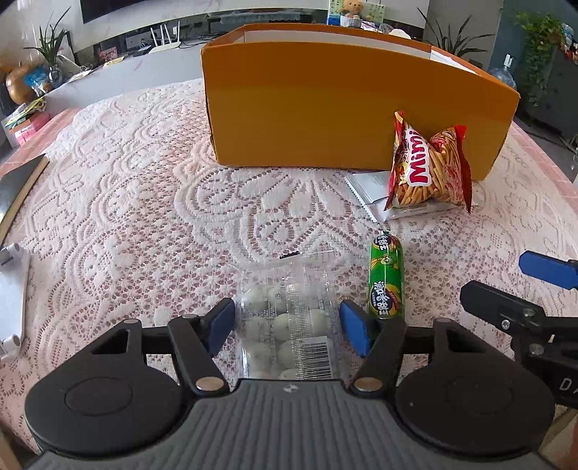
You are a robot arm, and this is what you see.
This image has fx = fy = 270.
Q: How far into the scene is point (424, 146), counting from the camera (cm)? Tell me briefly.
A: In this image, the depth of point (424, 146) is roughly 17.1cm.
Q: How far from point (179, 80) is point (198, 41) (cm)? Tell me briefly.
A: The direct distance between point (198, 41) and point (179, 80) works out to 27.2cm.
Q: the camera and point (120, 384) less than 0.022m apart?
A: no
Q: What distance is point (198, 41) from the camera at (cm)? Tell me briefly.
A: Point (198, 41) lies at roughly 121.3cm from the camera.
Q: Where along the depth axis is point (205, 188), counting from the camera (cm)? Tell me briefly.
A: Point (205, 188) sits 22.6cm from the camera.
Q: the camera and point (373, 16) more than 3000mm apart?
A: no
